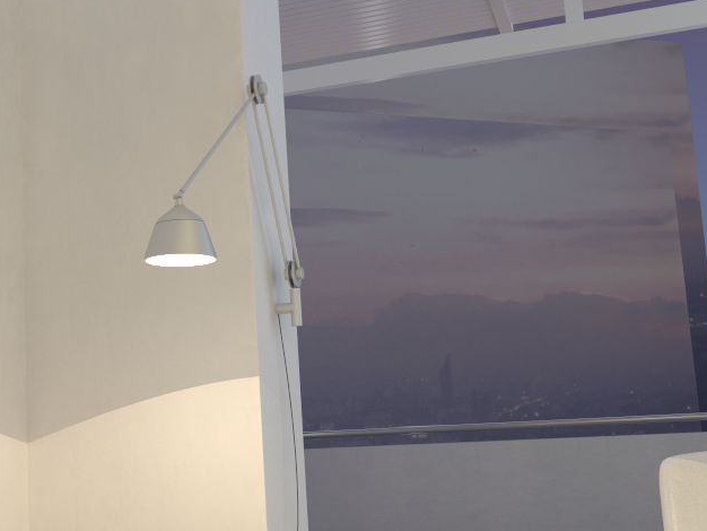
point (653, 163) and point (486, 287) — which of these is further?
point (653, 163)

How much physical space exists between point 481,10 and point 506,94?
16.8 feet

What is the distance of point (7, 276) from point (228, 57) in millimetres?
875

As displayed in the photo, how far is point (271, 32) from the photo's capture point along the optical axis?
303cm

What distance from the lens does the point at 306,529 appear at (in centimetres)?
288

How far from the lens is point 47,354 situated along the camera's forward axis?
2.79 m

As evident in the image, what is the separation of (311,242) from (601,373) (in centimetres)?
357

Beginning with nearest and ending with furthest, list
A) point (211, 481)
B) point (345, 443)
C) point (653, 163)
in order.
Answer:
point (211, 481) → point (345, 443) → point (653, 163)

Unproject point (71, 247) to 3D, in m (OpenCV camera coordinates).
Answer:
(-0.81, -0.05, 2.81)

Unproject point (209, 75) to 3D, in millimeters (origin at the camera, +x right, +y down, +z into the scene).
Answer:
(-400, -529, 2768)

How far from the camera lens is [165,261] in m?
2.12

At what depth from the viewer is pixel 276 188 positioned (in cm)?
292

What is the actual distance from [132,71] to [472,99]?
886cm

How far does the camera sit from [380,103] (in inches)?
427

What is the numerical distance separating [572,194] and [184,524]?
9159 mm

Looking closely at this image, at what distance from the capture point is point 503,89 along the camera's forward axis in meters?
11.6

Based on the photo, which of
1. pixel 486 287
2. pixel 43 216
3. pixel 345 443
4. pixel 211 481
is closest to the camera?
pixel 211 481

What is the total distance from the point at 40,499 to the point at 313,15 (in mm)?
4326

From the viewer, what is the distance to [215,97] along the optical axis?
2753 mm

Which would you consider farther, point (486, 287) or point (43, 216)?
point (486, 287)

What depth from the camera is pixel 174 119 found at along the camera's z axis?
278 centimetres

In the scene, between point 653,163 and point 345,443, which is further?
point 653,163

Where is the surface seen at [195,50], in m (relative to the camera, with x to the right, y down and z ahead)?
(-0.44, -0.60, 2.79)
